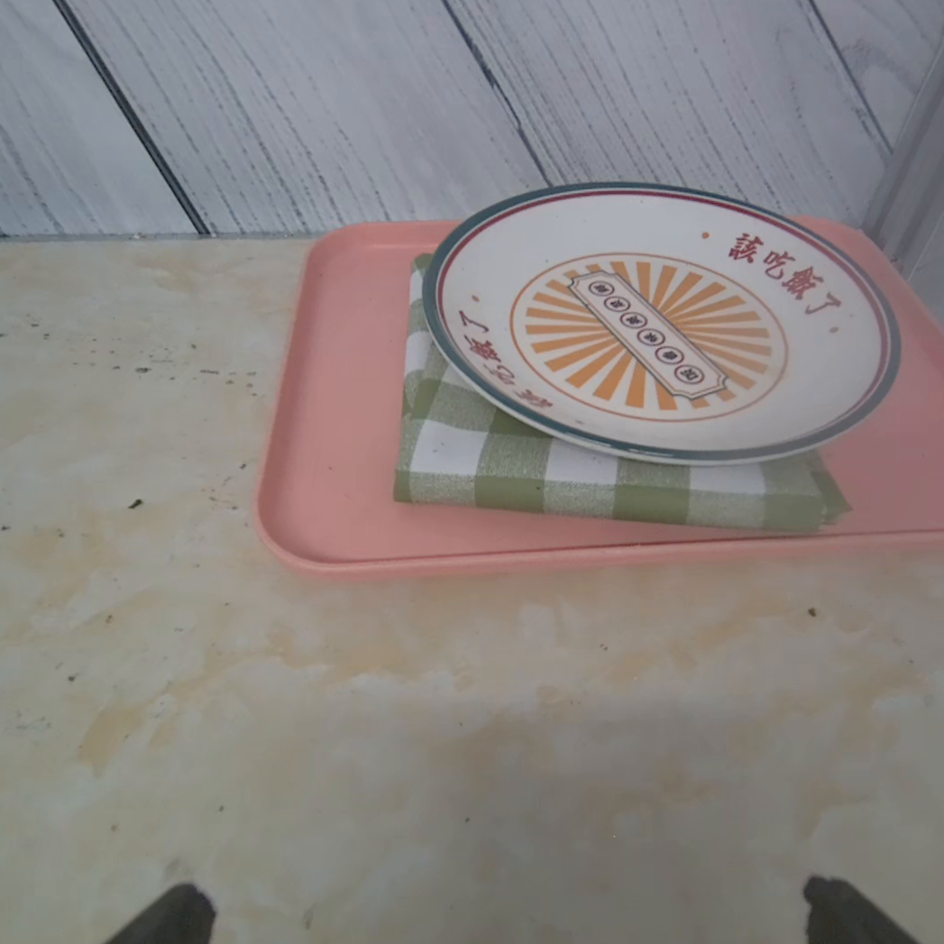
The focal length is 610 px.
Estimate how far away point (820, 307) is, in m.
0.249
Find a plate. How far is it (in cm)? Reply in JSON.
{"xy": [672, 327], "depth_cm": 25.6}
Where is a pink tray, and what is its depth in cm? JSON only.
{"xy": [942, 474], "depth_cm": 24.4}
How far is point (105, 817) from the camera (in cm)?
16.6
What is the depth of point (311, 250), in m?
0.311
